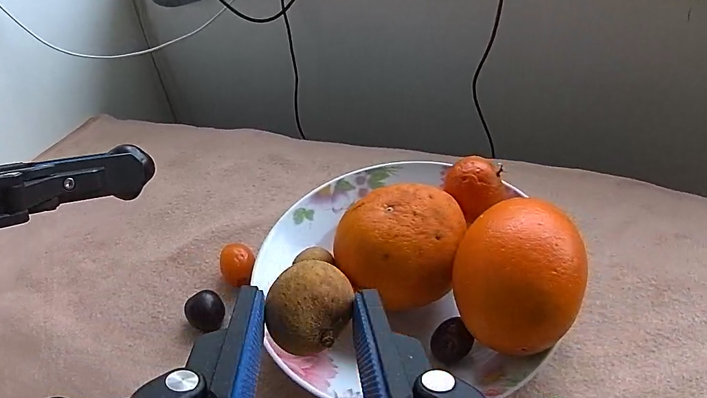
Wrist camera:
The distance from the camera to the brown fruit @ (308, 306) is 11.5 centimetres.
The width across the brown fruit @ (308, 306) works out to 2.9 centimetres.
